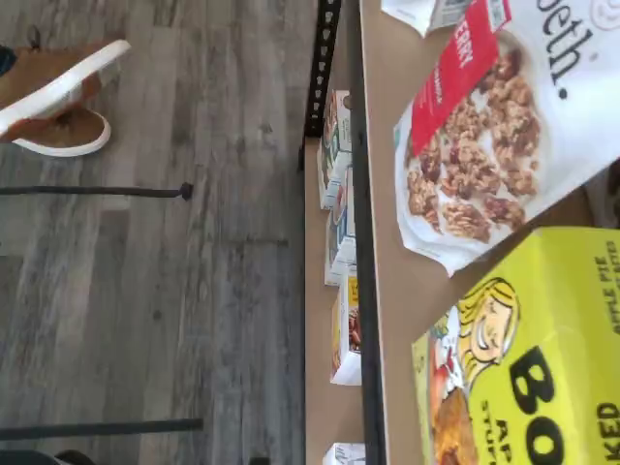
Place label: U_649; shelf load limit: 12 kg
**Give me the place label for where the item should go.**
The place label is U_649.

**how far is it the point at (283,365) to the granola bag at pixel (505,145)
Reply in plain English.**
Between the point at (283,365) and the granola bag at pixel (505,145), the distance is 850 millimetres.

**If I'm looking through this camera, how far away is the point at (130,185)? Reply in plain English.**
The distance between the lens and the point at (130,185) is 1211 millimetres.

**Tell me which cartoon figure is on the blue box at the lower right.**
The box at the lower right is yellow, not blue, and it shows a smiling cartoon girl with blonde hair.

**140 millimetres: is the granola bag at pixel (505,145) farther than that from the camera? (yes/no)**
Yes

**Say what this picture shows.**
It shows a downward view of shelves stocked with packaged food beside a grey wood-look floor.

**Give me the depth of the point at (506,20). Reply in plain English.**
In this image, the depth of the point at (506,20) is roughly 281 millimetres.

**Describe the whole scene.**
The camera looks down past the edge of a shelf unit with brown boards and a dark metal frame, which holds packaged food including a granola bag and a yellow box. Smaller boxes sit on a lower shelf. On the left is a grey wood-look floor with someone's brown shoes with white soles at the upper left and two dark rods reaching in from the side.

